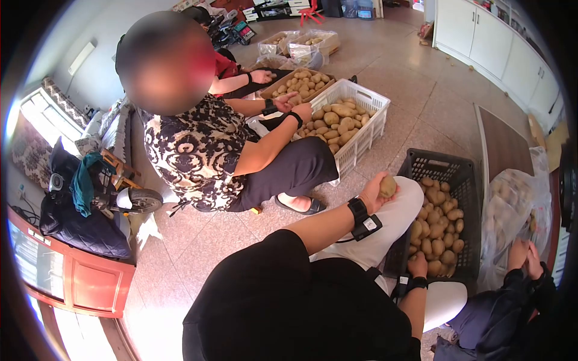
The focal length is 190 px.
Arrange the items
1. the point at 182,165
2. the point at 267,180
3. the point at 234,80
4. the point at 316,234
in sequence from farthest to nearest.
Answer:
1. the point at 234,80
2. the point at 267,180
3. the point at 182,165
4. the point at 316,234

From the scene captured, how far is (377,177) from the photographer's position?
42.6 centimetres

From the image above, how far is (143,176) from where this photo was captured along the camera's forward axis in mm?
1639

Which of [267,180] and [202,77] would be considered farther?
[267,180]

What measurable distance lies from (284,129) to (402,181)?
1.296 feet

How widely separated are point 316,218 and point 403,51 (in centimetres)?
232.7

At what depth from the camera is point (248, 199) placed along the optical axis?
2.211 feet

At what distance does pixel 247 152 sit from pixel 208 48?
382mm

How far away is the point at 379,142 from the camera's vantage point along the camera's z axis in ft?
3.187

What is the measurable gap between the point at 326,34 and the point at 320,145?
1.722m

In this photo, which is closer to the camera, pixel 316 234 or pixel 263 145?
pixel 316 234

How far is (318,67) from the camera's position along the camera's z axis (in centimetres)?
122.0

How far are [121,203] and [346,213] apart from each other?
1.374 meters

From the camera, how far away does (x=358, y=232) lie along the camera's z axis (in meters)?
0.384

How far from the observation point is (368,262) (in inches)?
16.73

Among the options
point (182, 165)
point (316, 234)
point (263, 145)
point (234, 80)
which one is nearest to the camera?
point (316, 234)

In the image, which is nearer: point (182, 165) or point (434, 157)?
point (182, 165)

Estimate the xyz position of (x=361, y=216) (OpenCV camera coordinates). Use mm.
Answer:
(160, 69, 397)

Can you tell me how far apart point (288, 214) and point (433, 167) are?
746 millimetres

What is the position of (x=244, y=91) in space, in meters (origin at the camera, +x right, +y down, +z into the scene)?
(-0.297, -0.604, 1.058)

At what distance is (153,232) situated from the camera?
1174 mm

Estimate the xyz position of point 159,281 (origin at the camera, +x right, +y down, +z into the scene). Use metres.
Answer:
(-0.960, 0.699, 0.969)

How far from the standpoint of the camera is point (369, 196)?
0.419 meters
